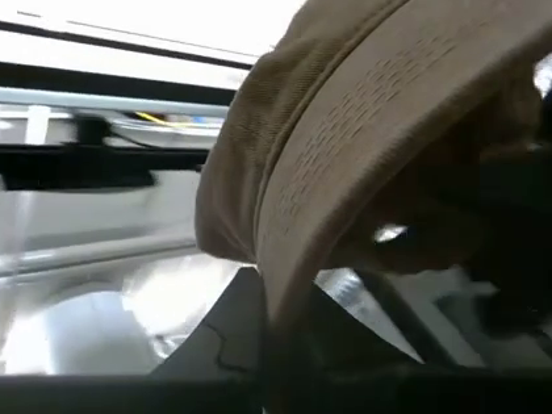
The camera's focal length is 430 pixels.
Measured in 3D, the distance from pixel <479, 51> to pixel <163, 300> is 369 centimeters.
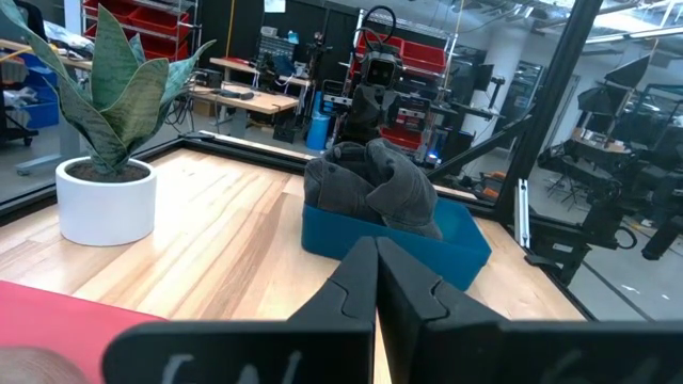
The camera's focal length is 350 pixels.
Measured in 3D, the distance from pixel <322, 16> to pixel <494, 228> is 464 centimeters.
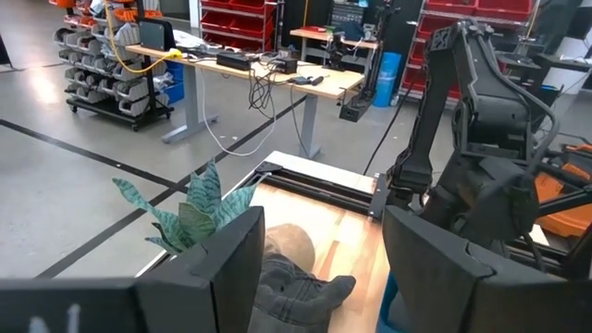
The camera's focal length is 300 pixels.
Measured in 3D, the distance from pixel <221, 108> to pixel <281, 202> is 310 centimeters.
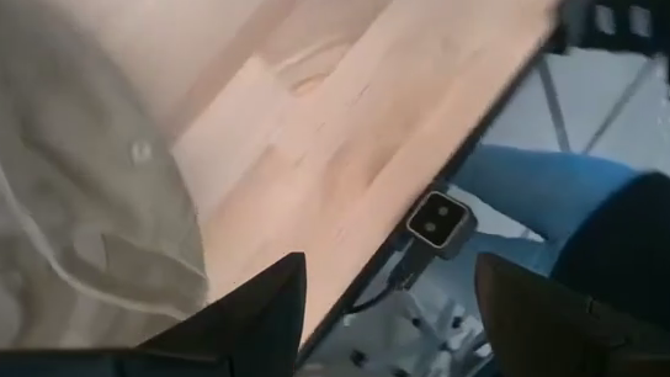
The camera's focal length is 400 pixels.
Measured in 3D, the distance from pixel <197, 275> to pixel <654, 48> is 67 centimeters.
